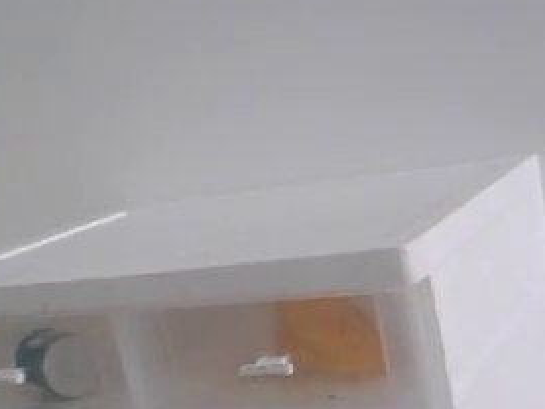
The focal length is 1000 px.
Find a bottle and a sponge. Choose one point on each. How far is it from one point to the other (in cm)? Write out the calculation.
Bottle: pixel (53, 365), depth ≈ 57.5 cm
Sponge: pixel (328, 340), depth ≈ 50.2 cm
Offset in the image plane ≈ 16.0 cm
Depth offset = 57.5 - 50.2 = 7.3 cm
Straight-line distance = sqrt(offset in the image plane^2 + depth offset^2) = sqrt(16.0^2 + 7.3^2) = 17.6 cm
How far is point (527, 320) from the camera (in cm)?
62.3
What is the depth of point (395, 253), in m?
0.456
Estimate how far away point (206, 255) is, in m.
0.526
